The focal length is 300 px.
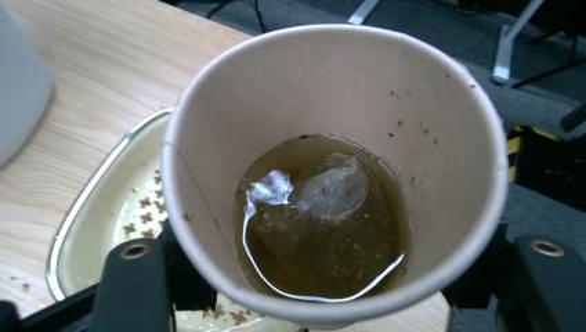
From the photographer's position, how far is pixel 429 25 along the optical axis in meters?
1.70

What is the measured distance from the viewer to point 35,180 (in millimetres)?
304

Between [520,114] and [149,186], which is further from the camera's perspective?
[520,114]

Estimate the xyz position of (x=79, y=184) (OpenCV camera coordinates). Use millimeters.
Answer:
(-218, 19, 305)

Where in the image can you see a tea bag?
(335, 190)

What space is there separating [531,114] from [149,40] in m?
1.62

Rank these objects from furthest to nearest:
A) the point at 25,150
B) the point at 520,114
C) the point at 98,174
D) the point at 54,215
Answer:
the point at 520,114
the point at 25,150
the point at 54,215
the point at 98,174

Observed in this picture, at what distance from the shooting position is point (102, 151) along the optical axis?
328 millimetres

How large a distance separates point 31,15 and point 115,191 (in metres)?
0.45

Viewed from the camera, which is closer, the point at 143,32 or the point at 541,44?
the point at 143,32

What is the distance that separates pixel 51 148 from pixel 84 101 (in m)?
0.07

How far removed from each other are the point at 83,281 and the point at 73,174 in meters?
0.21

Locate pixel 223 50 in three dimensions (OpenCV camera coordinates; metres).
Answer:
(-0.100, -0.167, 0.434)

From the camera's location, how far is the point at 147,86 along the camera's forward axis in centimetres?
38.5

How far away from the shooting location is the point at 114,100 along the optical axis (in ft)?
1.21

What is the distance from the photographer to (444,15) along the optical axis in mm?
1761

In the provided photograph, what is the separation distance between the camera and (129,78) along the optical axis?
0.39 meters

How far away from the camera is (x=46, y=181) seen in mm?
304
